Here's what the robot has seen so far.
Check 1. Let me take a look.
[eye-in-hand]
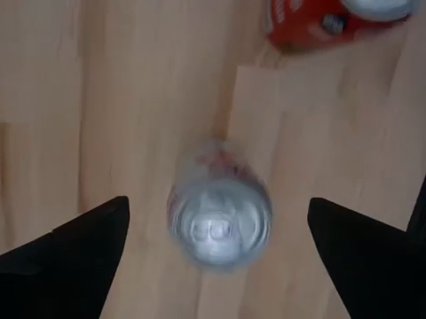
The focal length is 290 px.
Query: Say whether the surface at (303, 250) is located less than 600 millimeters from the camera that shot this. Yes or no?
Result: Yes
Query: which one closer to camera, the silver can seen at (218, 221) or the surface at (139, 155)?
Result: The silver can seen at (218, 221)
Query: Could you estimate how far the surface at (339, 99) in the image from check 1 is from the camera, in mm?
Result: 266 millimeters
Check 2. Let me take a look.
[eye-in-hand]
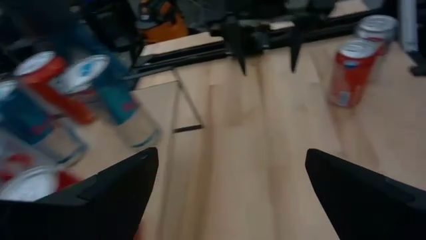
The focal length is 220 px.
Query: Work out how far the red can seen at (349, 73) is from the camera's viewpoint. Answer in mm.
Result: 379 millimeters
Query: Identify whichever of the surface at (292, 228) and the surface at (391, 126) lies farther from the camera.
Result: The surface at (391, 126)
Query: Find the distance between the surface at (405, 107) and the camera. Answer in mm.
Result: 410 millimeters
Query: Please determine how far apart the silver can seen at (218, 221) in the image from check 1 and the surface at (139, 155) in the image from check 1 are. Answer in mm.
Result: 141 millimeters
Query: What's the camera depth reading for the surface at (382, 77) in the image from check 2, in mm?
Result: 467 millimeters
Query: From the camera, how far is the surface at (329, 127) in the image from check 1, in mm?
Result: 272 millimeters
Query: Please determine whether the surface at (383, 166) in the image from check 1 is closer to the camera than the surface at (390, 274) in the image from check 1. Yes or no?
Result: No
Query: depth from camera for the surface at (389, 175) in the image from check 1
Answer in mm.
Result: 285 millimeters
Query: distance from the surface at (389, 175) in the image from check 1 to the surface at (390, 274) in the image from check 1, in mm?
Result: 249 millimeters
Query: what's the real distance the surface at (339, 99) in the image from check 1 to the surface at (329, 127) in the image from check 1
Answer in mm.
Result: 27 millimeters
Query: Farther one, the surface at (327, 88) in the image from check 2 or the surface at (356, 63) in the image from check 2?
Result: The surface at (327, 88) in the image from check 2
